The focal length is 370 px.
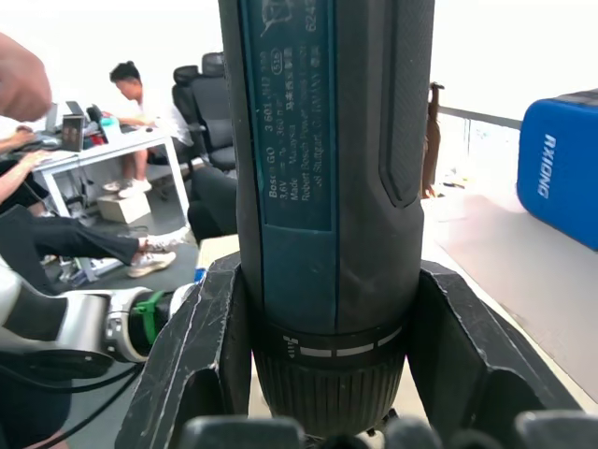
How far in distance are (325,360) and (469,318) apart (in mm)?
28

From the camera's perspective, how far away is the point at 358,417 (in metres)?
0.08

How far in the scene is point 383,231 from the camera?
0.204 ft

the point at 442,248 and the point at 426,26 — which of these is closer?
the point at 426,26

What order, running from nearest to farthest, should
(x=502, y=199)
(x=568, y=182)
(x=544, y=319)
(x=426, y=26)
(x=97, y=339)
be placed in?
(x=426, y=26)
(x=97, y=339)
(x=544, y=319)
(x=568, y=182)
(x=502, y=199)

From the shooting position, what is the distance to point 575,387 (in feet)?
1.10

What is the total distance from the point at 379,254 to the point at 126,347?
1.188 feet

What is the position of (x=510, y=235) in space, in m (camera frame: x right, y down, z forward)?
(0.343, 0.022, 0.589)

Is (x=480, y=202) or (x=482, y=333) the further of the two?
(x=480, y=202)

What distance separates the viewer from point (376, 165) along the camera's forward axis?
59mm

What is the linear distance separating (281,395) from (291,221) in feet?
0.13

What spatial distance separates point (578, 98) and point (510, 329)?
2.042ft

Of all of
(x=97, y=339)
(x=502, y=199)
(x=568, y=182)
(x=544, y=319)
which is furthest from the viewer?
(x=502, y=199)

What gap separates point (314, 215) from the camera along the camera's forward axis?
0.199 ft

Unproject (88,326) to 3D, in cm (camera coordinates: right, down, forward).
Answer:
(-19.8, 9.9, 34.1)

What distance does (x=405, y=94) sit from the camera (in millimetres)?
59

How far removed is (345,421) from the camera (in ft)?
0.26

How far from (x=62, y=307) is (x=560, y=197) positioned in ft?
2.19

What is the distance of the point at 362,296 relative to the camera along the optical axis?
6.6cm

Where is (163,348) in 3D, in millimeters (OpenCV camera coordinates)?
(-23, 21, 60)

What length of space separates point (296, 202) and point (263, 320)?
0.03 meters

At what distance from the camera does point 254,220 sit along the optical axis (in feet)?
0.21
